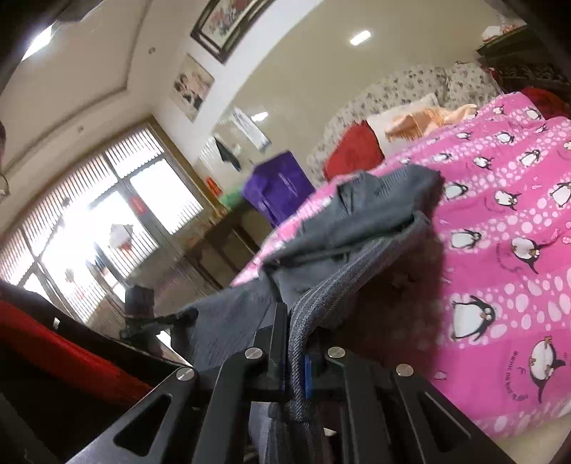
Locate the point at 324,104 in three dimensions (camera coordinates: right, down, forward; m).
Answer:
(0.254, -1.042, 1.269)

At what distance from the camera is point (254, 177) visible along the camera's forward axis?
3.383 ft

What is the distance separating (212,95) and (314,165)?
1509mm

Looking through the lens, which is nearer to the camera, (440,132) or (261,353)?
(261,353)

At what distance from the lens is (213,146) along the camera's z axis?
2.311 m

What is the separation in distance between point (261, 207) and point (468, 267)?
1.057 meters

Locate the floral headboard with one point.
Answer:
(393,89)

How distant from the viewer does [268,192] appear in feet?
3.462

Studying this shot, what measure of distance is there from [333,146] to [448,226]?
114.1cm

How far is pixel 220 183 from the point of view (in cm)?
271.1

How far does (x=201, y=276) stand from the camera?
2.680 meters

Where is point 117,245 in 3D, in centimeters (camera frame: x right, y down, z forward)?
(-206.5, -10.3, 209.5)

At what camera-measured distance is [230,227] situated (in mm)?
2243

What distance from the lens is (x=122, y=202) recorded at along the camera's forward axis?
219.0 centimetres

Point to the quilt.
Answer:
(507, 221)

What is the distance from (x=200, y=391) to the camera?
63mm

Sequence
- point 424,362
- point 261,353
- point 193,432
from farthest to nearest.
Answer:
1. point 424,362
2. point 261,353
3. point 193,432

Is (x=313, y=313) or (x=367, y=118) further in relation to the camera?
(x=367, y=118)

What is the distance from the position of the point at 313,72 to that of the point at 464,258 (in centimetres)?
156.6
